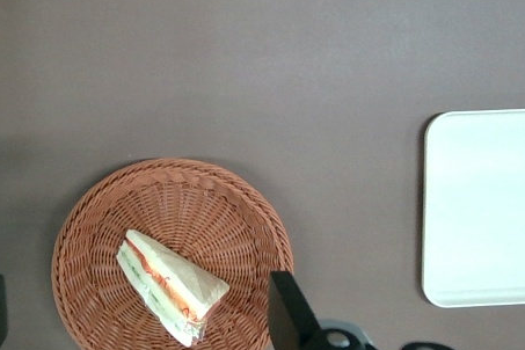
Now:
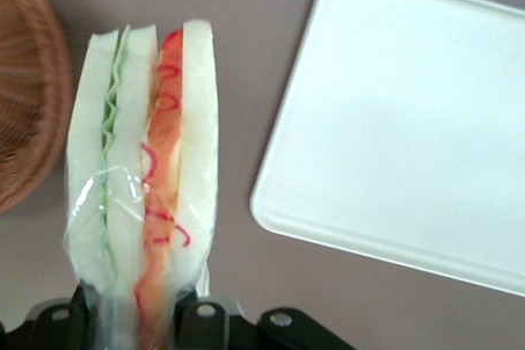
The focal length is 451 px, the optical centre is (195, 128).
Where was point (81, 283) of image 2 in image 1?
on the gripper
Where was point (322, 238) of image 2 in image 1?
[484, 300]
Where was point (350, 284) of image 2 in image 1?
[518, 331]
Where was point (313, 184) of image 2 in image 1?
[463, 262]
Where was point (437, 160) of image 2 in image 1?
out of view
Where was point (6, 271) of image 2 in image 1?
out of view
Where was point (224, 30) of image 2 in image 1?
[369, 174]
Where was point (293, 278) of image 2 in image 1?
[473, 341]
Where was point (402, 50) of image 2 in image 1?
[491, 151]
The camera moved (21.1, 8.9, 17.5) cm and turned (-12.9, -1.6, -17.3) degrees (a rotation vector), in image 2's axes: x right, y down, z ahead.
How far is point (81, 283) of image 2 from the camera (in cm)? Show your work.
Same point in image 1: it moves with the camera, so can't triangulate
Estimated depth ≈ 13.1 cm
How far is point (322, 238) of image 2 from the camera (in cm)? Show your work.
Same point in image 1: (484, 300)
Lens distortion: small
With the camera's turn undone = (484, 300) rotated by (12.9, 1.6, 17.3) degrees = (433, 268)
Parallax in x = 433 − 322 = 111 px
Pixels from centre = 433 − 195 = 238 px
Depth = (focal length × move right − pixels from centre × move ahead) / parallax = (451 × 21.1 − 238 × 17.5) / 111 = (9516.1 − 4165) / 111 = 5351.1 / 111 = 48.2 cm
